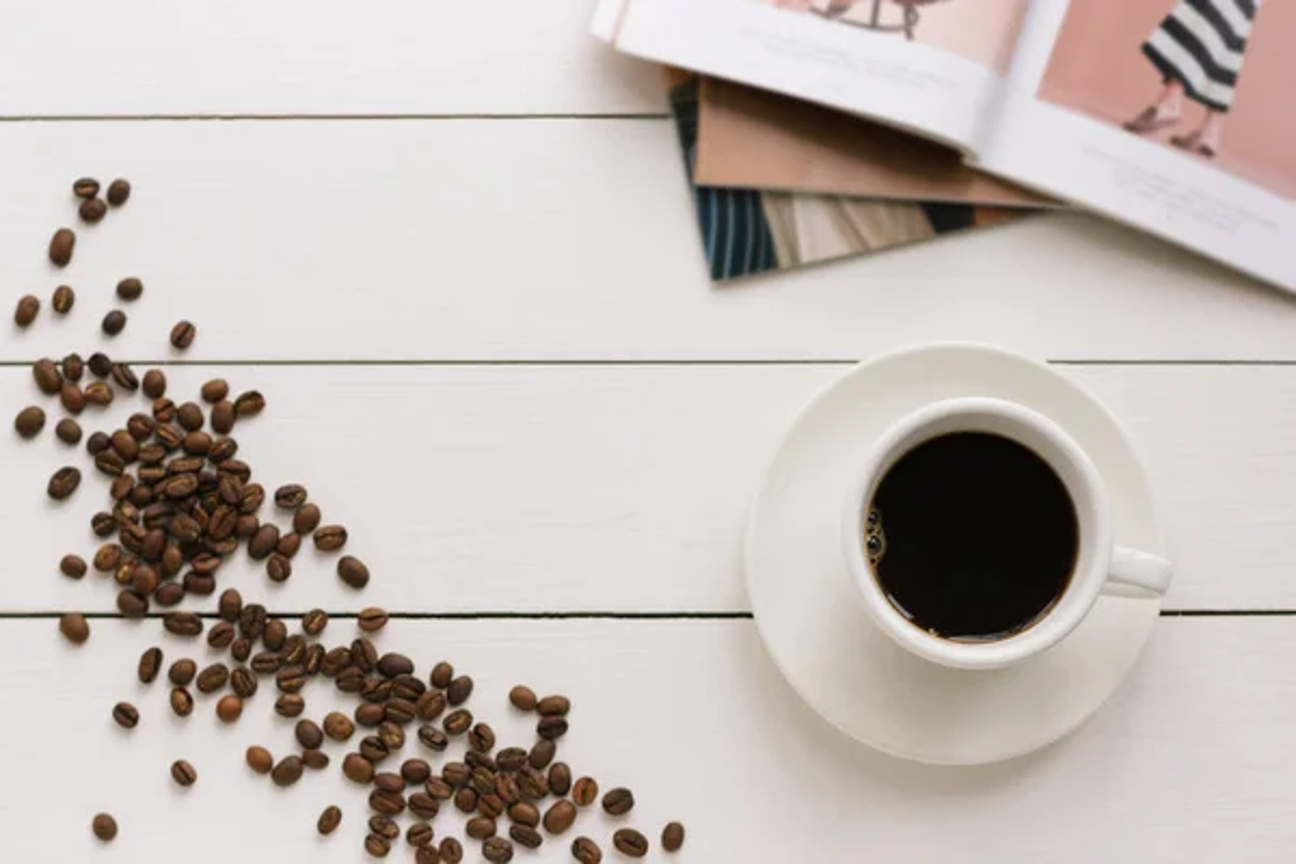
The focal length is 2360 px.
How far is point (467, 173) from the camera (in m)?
0.89
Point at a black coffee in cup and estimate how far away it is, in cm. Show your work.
Pixel: (973, 536)
Edges: (873, 497), (1070, 575)
Apparent size = √((1070 - 873)² + (575 - 497)²) = 212 px
Physical size ≈ 7.3 cm
Depth = focal length × physical size / apparent size = 2360 × 7.3 / 212 = 81.3 cm
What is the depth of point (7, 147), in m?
0.90
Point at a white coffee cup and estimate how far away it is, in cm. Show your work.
Pixel: (1089, 519)
Edges: (860, 476), (1163, 592)
Apparent size = √((1163 - 860)² + (592 - 476)²) = 324 px
Physical size ≈ 10.8 cm
Depth = focal length × physical size / apparent size = 2360 × 10.8 / 324 = 78.7 cm
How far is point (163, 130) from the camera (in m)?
0.90
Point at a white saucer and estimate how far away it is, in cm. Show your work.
Pixel: (837, 614)
Edges: (862, 368), (992, 761)
Apparent size = √((992 - 862)² + (761 - 368)²) = 414 px
Physical size ≈ 14.6 cm
Depth = focal length × physical size / apparent size = 2360 × 14.6 / 414 = 83.2 cm
